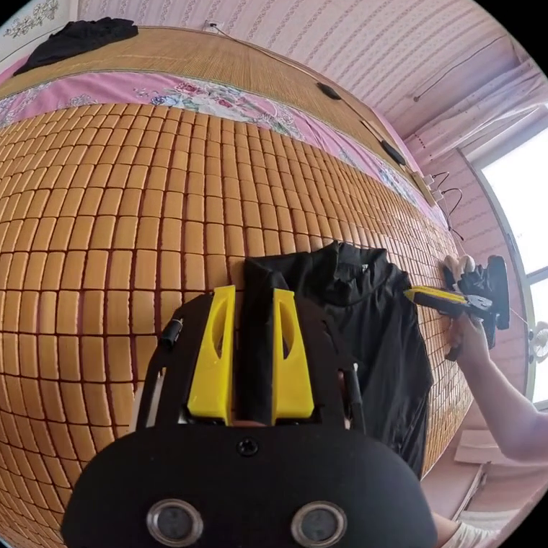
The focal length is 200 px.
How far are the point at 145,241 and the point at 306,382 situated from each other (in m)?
0.191

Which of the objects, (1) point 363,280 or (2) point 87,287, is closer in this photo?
(2) point 87,287

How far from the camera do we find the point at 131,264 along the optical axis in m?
0.162

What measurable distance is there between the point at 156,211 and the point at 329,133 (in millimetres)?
518

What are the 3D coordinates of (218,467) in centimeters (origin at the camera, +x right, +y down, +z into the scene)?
(-1.3, 5.0, 3.6)

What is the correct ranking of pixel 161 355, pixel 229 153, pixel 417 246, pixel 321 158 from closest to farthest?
pixel 161 355, pixel 229 153, pixel 321 158, pixel 417 246

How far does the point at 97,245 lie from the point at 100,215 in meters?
0.036

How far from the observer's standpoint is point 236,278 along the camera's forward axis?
0.699ft

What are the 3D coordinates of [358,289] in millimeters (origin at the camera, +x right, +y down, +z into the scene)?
(128, 22, 293)

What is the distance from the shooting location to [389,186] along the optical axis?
0.565m

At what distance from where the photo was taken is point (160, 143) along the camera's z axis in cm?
22.2

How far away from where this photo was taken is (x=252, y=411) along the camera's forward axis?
0.163 m

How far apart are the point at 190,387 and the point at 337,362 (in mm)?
58

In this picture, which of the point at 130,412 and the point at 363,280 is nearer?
the point at 130,412

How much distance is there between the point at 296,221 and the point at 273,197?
47 millimetres

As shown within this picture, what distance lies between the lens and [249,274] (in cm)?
21.6

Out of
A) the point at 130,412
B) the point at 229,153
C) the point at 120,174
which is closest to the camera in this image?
the point at 130,412

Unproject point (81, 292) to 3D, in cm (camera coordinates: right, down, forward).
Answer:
(-17.1, 1.3, 12.9)

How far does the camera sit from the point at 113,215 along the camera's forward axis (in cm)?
16.5

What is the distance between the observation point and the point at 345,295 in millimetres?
261

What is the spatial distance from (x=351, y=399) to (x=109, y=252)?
218 millimetres

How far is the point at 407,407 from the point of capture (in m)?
0.286

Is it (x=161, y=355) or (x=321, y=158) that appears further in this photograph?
(x=321, y=158)
